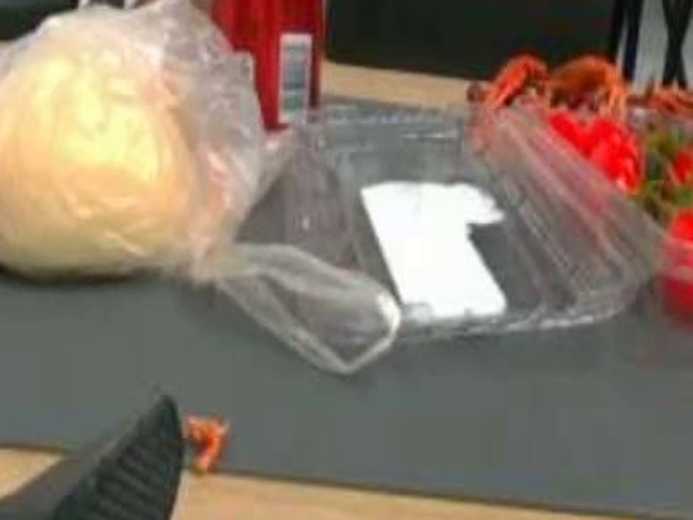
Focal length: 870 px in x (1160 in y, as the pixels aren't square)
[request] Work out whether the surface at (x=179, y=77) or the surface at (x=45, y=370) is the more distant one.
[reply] The surface at (x=179, y=77).
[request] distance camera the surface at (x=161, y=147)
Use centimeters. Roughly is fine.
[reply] 28cm.
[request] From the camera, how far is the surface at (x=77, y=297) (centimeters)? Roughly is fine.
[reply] 27cm.
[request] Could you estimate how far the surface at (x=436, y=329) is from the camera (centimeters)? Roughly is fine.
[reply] 25cm.
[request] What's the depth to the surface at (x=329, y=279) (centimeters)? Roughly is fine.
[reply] 25cm.
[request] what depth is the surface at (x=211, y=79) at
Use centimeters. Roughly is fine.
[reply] 30cm.
